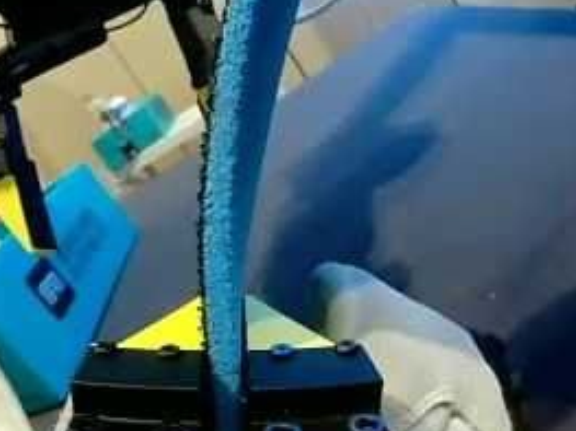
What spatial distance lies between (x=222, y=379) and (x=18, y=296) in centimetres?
37.5

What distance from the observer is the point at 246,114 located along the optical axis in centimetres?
6.8

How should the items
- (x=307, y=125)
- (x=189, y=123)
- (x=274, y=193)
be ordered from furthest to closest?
(x=189, y=123)
(x=307, y=125)
(x=274, y=193)

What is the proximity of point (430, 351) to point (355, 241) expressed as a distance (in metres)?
0.25

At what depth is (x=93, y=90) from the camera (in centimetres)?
232.6

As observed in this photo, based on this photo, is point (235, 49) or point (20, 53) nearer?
point (235, 49)

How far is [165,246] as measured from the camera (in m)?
0.58

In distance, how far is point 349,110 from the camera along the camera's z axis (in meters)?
0.62

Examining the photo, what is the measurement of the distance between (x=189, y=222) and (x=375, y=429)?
1.809ft

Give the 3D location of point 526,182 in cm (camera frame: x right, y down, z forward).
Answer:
(16.1, -1.5, 28.2)

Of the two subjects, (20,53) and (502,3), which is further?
(502,3)

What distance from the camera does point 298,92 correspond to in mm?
852

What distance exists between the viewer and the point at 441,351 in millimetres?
109

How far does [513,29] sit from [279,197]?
0.35 m

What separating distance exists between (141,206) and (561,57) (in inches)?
27.94

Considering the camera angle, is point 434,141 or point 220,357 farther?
point 434,141

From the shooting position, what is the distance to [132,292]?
19.93 inches

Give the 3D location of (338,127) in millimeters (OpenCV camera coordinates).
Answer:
(65, -109, 580)

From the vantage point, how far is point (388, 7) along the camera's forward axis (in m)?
1.95

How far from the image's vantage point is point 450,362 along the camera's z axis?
0.11m

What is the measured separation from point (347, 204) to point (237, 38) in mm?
350

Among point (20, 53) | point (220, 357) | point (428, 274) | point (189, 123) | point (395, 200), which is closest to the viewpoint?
point (220, 357)

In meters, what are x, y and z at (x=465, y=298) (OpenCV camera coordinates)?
(0.098, 0.049, 0.242)
